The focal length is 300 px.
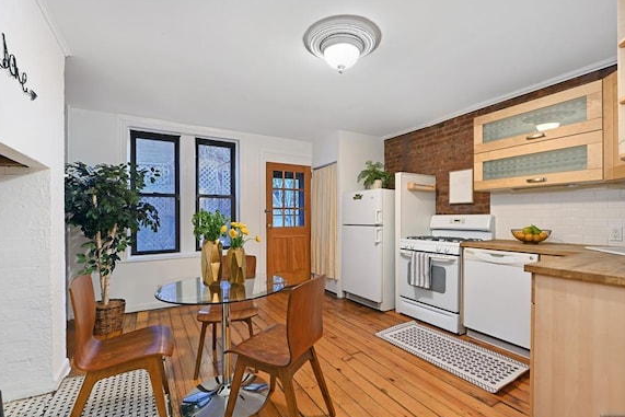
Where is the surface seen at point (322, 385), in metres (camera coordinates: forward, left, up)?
(1.72, -0.06, -1.03)

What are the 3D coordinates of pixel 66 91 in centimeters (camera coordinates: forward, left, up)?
(301, 243, 116)

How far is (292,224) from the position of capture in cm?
487

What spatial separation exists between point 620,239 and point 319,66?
2836 mm

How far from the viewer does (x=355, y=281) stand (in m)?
3.98

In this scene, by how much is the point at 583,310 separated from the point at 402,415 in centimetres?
113

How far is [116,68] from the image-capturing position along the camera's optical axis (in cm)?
255

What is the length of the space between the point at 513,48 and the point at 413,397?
102 inches

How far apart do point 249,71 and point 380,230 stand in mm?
2274

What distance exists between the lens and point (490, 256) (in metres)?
2.62

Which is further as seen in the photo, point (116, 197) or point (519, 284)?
point (116, 197)

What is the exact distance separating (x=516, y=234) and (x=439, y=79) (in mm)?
1617

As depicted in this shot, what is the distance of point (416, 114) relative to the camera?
144 inches

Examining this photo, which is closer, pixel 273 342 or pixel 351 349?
pixel 273 342

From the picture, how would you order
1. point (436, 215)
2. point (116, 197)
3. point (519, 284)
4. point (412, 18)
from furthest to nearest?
1. point (436, 215)
2. point (116, 197)
3. point (519, 284)
4. point (412, 18)

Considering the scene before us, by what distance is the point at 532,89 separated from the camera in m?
2.85

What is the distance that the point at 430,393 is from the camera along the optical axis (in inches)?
76.9

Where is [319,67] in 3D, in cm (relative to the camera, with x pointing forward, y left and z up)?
(249, -6, 117)

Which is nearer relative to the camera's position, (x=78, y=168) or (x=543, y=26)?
(x=543, y=26)

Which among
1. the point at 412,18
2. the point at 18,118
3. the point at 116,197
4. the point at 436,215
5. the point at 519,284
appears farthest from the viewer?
the point at 436,215

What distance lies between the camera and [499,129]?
2865mm

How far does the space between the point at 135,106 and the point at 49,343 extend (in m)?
2.49

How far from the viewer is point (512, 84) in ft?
9.19
